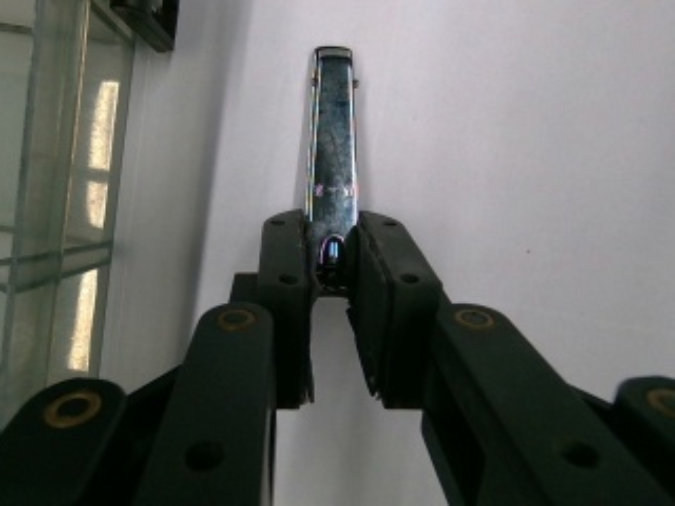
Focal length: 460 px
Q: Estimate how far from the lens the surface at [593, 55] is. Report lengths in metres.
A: 0.110 metres
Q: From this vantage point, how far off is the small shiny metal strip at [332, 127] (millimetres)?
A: 91 millimetres
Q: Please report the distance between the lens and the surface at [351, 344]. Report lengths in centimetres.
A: 11.2 centimetres
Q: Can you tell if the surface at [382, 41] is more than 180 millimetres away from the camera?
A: No
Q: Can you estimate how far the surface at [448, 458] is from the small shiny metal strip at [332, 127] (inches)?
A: 2.5 inches
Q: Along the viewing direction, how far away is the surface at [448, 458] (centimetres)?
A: 7.2 centimetres
